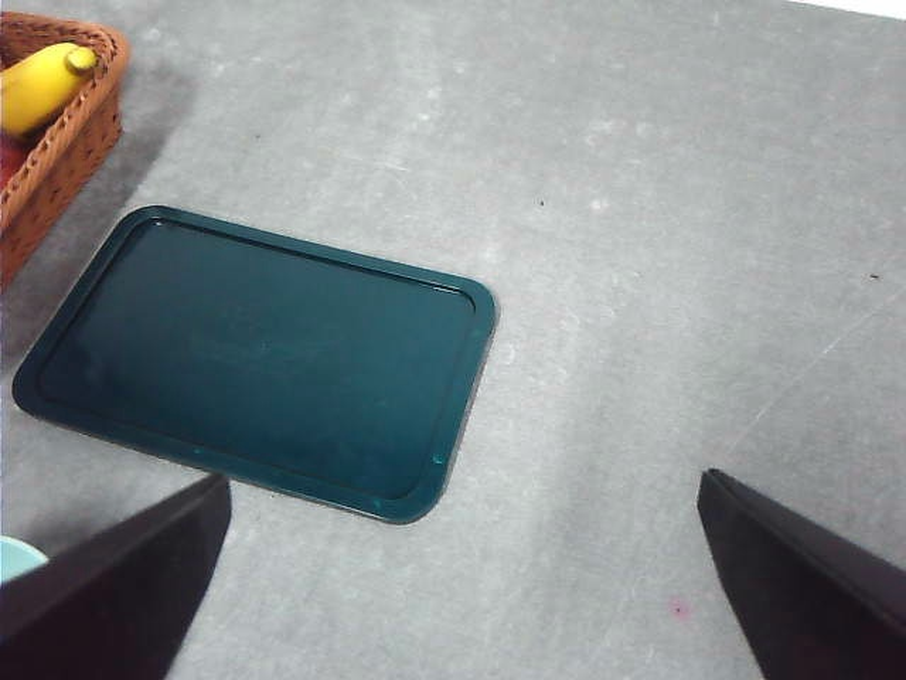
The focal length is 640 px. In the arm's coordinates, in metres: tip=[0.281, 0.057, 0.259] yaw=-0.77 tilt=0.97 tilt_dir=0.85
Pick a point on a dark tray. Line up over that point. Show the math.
Dark tray: at (269, 356)
Going straight down, the gripper lands at: (492, 663)
Error right in the image ≈ -0.137 m
Error up in the image ≈ 0.168 m
Image right, in the arm's axes = (cos(yaw), sin(yaw)) = (cos(-0.77), sin(-0.77)) = (0.718, -0.696)
Image up, in the arm's axes = (-sin(yaw), cos(yaw)) = (0.696, 0.718)
Move = error right × image right + error up × image up = -0.137 × (0.718, -0.696) + 0.168 × (0.696, 0.718) = (0.019, 0.216) m
New position = tip + move = (0.281, 0.057) + (0.019, 0.216) = (0.300, 0.273) m
Distance to move = √(0.019² + 0.216²) = 0.217 m
Lined up already (within 0.02 m)? 0.217 ≥ 0.02, so no
